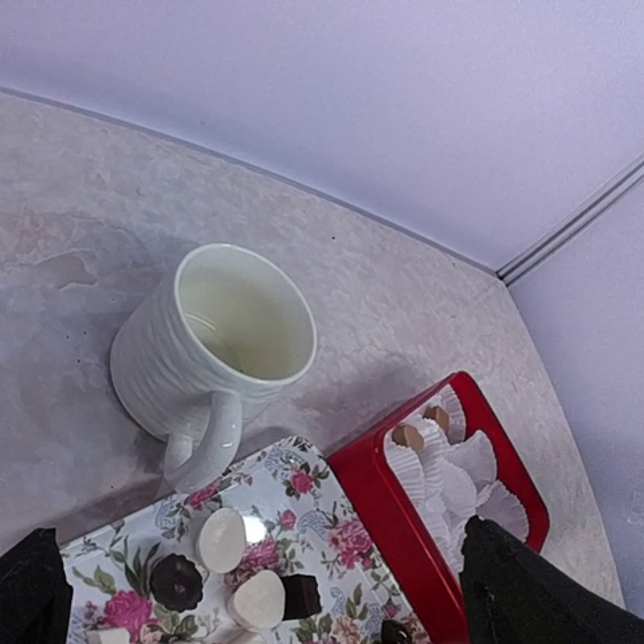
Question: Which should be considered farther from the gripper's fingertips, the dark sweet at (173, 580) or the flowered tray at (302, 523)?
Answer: the flowered tray

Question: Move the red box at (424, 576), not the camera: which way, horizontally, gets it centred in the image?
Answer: left

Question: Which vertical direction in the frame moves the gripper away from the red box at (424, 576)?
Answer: up

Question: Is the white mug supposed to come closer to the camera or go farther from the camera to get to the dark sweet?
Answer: closer

